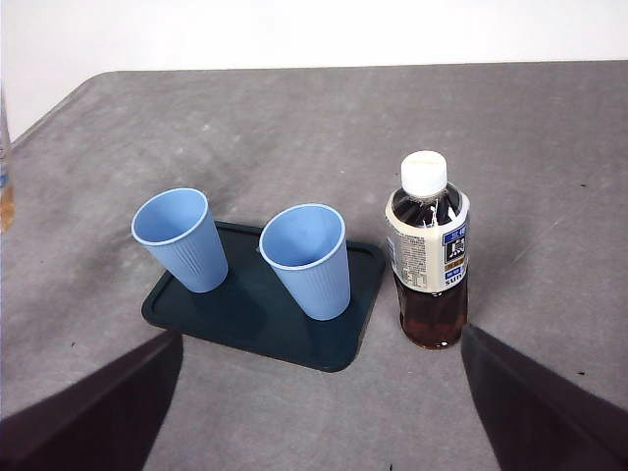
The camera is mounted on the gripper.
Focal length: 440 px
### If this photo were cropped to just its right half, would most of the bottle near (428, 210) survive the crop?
yes

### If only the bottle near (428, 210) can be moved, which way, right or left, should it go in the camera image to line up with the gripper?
left

